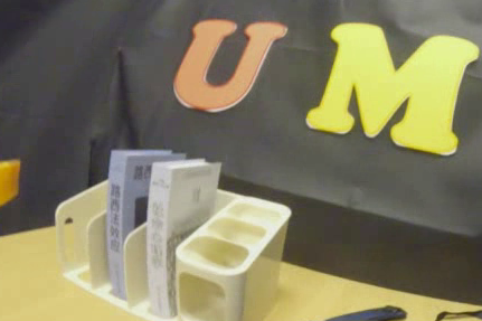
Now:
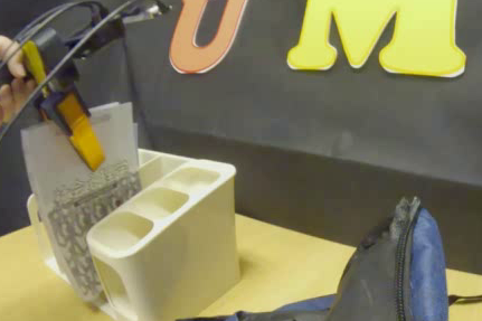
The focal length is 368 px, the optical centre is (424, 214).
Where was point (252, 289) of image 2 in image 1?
[290, 307]
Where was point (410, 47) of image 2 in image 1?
[417, 128]
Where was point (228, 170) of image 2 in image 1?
[284, 210]
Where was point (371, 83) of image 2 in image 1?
[381, 150]
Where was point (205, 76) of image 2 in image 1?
[216, 115]
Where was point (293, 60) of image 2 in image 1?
[312, 120]
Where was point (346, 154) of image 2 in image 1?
[355, 205]
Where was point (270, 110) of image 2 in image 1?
[285, 159]
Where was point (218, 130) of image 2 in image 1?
[227, 169]
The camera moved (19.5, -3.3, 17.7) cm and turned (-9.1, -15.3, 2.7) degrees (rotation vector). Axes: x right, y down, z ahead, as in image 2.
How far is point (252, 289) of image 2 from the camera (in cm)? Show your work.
In image 1: (290, 307)
Lens distortion: too large to triangulate
Depth ≈ 50.4 cm
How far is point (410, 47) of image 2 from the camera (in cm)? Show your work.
In image 1: (417, 128)
Lens distortion: too large to triangulate
Depth ≈ 53.8 cm
